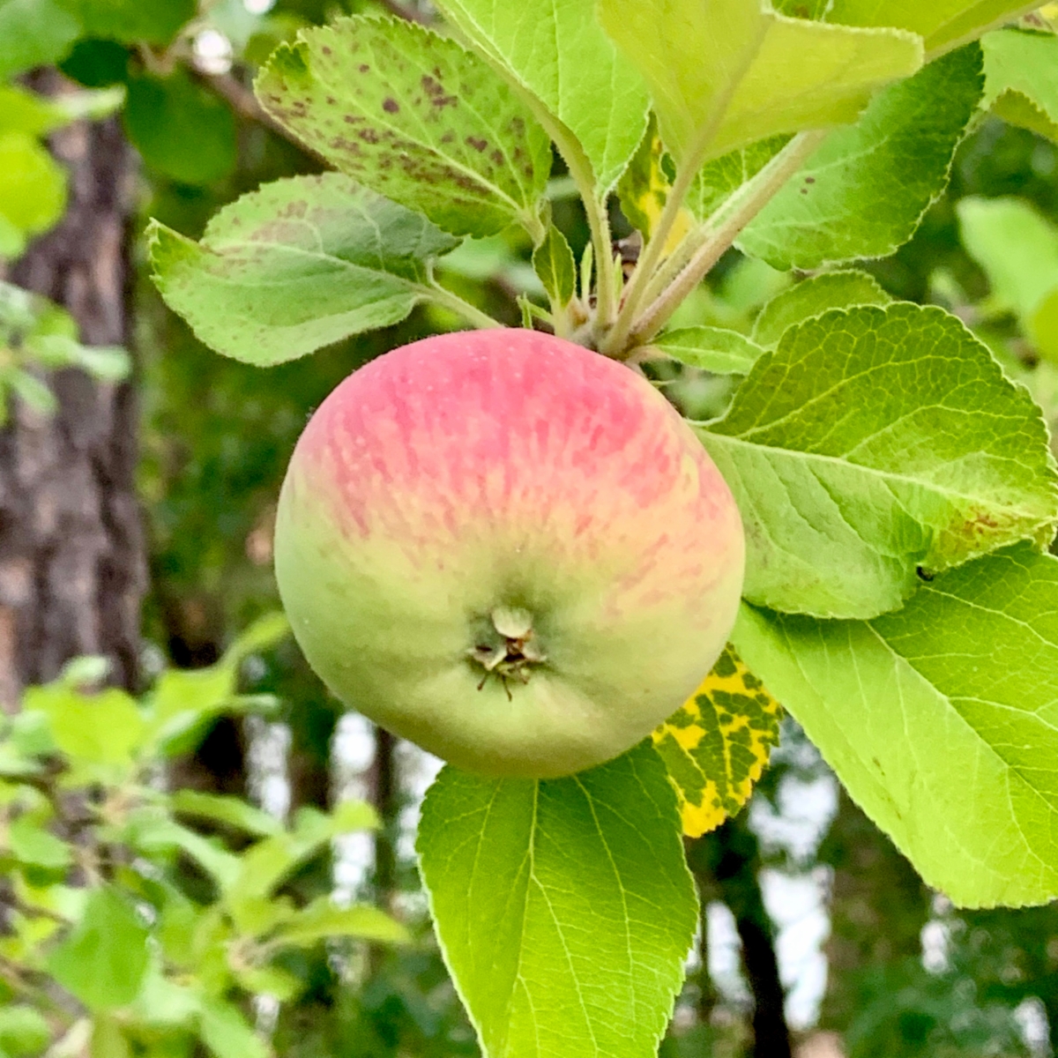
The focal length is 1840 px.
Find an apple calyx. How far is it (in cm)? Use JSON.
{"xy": [507, 646], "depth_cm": 23.6}
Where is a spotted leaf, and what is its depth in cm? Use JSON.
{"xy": [412, 122], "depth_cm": 26.1}
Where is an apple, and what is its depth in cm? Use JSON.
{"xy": [507, 551], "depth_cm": 23.2}
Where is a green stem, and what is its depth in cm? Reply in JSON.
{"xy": [725, 232], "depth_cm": 26.0}
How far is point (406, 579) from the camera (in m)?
0.230
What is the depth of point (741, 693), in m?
0.294
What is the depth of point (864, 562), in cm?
25.8
